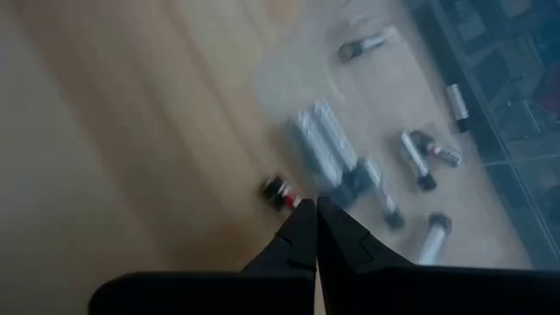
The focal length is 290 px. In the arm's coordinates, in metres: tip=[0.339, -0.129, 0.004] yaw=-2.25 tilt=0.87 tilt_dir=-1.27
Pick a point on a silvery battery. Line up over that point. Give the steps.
Silvery battery: pixel (325, 167)
Spot straight below the gripper: (285, 212)
Offset right in the picture ~ 0.012 m
Offset up in the picture ~ 0.019 m
Picture right, in the arm's axes = (cos(yaw), sin(yaw)) = (cos(-2.25), sin(-2.25)) = (-0.628, -0.778)
Picture up, in the arm's axes = (-sin(yaw), cos(yaw)) = (0.778, -0.628)
Move = offset right * picture right + offset up * picture up = 0.012 * (-0.628, -0.778) + 0.019 * (0.778, -0.628) = (0.007, -0.021) m
New position = tip + move = (0.339, -0.129) + (0.007, -0.021) = (0.346, -0.150) m
Distance to move = sqrt(0.007**2 + (-0.021)**2) = 0.022 m
Lined up to begin with (within 0.02 m)? 0.022 >= 0.02, so no
